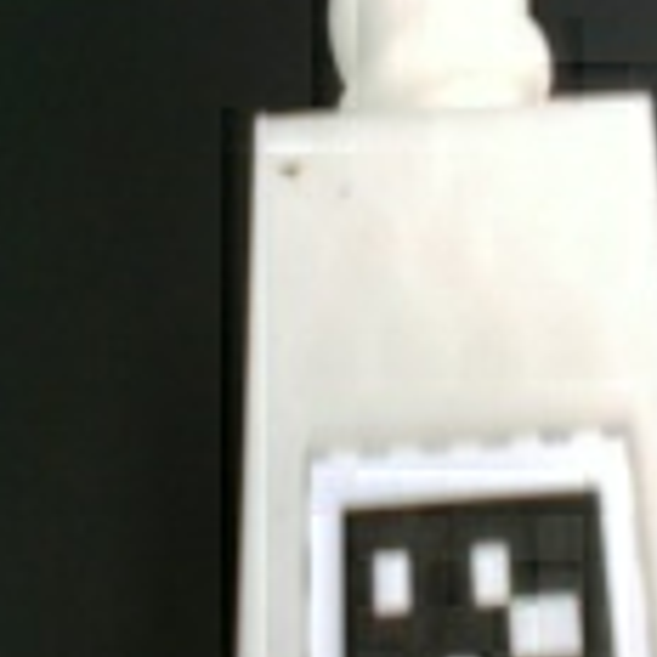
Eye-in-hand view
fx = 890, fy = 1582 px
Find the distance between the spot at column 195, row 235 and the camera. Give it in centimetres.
15.6 centimeters

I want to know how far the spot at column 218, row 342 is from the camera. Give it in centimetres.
15.0 centimeters

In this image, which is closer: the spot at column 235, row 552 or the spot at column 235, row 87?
The spot at column 235, row 552

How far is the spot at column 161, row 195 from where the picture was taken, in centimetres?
15.9 centimeters

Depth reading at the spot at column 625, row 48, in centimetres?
15.9 centimeters

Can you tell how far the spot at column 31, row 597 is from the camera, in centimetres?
14.0 centimeters

